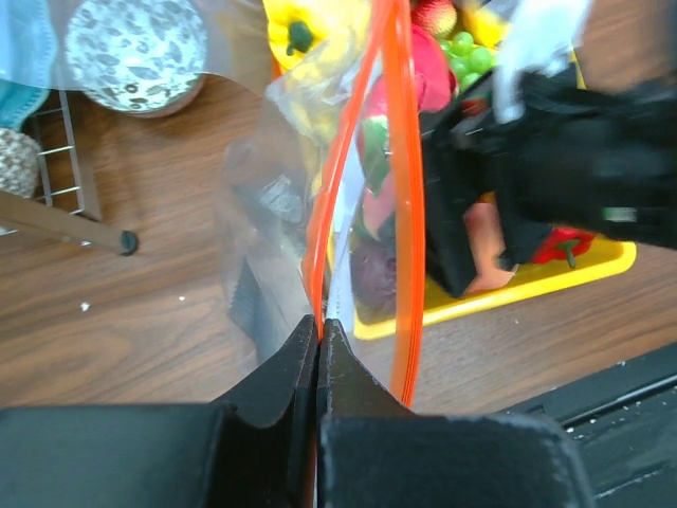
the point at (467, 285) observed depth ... 8.7in
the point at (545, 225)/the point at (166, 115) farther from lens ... The point at (166, 115)
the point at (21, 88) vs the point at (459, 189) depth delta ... 5.4in
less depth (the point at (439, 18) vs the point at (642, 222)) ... The point at (642, 222)
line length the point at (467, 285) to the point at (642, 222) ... 3.5in
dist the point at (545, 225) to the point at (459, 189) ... 2.2in
